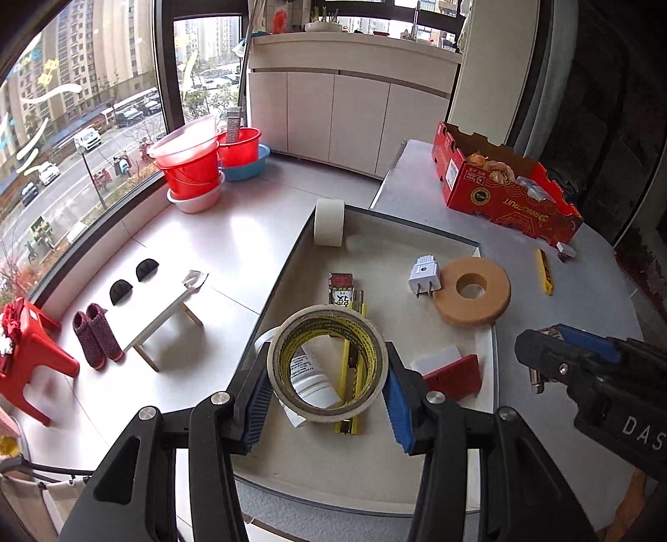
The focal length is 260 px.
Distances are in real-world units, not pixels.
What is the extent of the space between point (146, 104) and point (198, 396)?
139.8cm

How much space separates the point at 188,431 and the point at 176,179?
1.263 metres

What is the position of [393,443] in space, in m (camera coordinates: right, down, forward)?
(0.051, 0.124, 0.168)

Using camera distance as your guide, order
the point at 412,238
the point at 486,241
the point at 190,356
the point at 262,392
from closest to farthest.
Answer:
1. the point at 262,392
2. the point at 412,238
3. the point at 486,241
4. the point at 190,356

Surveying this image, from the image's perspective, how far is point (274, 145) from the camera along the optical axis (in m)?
1.440

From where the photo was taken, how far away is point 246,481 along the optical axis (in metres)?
0.122

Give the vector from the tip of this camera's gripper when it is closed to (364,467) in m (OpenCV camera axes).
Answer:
(0.028, 0.102, 0.025)

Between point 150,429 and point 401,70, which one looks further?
point 401,70

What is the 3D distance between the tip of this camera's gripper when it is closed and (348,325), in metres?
0.029

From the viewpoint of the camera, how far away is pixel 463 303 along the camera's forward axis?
0.712ft

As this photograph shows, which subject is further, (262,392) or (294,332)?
(294,332)

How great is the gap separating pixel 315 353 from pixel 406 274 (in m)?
0.134

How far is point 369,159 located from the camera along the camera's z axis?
125.3cm

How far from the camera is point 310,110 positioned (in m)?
1.155

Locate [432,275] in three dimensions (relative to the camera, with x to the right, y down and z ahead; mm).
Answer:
(101, -9, 234)

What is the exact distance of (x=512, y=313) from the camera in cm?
25.5

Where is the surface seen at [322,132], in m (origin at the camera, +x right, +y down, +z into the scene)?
(-0.025, -0.841, 1.238)

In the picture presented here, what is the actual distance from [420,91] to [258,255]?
1029 millimetres

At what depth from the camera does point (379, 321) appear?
23.3cm

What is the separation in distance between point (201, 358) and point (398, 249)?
2.325 ft

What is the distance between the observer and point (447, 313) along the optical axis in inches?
8.63

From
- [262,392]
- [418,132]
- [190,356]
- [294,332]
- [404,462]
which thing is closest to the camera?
[262,392]

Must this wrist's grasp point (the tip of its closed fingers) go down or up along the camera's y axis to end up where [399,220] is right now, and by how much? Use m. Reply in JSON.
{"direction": "up", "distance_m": 0.109}

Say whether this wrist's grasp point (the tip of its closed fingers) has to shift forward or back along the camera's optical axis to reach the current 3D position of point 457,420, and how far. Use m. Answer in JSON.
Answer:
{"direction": "back", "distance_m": 0.069}

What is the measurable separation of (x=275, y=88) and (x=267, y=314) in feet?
4.841

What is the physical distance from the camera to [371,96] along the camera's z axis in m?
0.969

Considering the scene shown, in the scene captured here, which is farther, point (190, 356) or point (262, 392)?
point (190, 356)
